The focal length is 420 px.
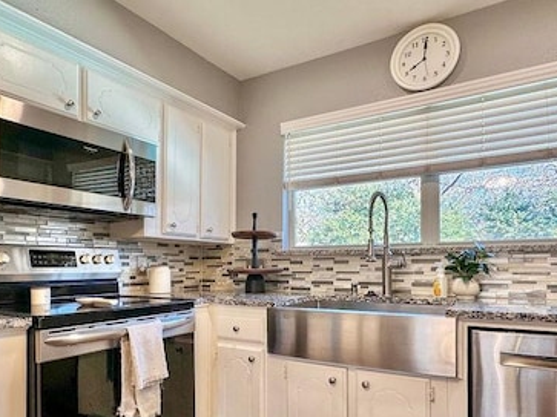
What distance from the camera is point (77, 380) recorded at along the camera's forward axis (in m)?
1.55

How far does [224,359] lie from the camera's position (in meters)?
2.26

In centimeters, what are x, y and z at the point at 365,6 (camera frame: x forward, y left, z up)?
(251, -48, 110)

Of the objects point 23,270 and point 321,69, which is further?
point 321,69

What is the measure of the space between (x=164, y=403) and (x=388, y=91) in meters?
2.21

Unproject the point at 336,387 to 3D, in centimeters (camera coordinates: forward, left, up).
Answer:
(190, -27, -84)

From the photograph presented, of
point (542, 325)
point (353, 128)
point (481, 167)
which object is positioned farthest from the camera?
point (353, 128)

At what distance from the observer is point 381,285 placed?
2.55 meters

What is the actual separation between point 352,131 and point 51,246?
193 centimetres

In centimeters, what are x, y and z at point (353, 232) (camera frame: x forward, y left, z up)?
(282, -50, -17)

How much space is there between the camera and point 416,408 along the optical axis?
1.71 metres

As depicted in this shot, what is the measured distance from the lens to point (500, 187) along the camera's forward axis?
2.39 metres

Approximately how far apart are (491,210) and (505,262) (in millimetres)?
314

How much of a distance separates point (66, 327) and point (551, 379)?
1.80 m

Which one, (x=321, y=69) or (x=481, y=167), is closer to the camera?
(x=481, y=167)

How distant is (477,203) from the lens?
2427 mm

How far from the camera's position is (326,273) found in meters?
2.79

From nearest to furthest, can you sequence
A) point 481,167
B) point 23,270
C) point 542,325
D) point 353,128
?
point 542,325 < point 23,270 < point 481,167 < point 353,128

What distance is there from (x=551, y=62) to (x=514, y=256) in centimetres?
101

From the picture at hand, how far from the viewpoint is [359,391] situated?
1840 mm

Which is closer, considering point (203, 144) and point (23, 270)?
point (23, 270)

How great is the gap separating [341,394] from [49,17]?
2.32 meters

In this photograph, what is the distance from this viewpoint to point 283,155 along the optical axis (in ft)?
10.2
